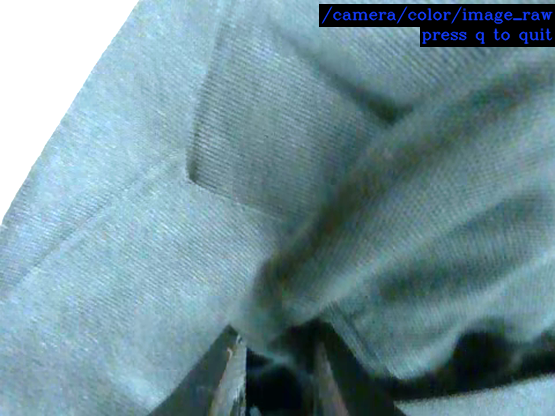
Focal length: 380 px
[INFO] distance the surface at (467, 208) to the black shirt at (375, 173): 2.2 cm
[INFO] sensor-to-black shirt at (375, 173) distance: 8.9 cm
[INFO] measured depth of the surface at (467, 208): 8.2 cm
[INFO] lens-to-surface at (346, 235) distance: 8.9 cm
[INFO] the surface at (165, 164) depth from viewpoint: 9.9 cm
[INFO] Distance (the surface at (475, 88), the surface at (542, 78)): 1.3 cm
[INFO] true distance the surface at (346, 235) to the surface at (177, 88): 5.6 cm
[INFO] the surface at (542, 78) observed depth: 7.6 cm
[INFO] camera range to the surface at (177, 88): 9.5 cm
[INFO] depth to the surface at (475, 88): 8.0 cm
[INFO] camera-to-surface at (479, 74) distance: 7.9 cm
